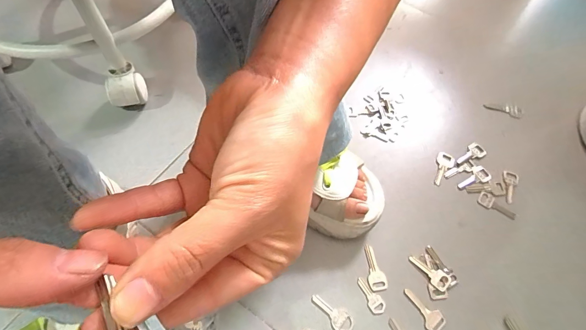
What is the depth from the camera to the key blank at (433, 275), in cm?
38.5
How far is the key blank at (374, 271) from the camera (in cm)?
38.6
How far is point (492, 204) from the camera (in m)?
0.427
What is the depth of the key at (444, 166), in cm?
45.3
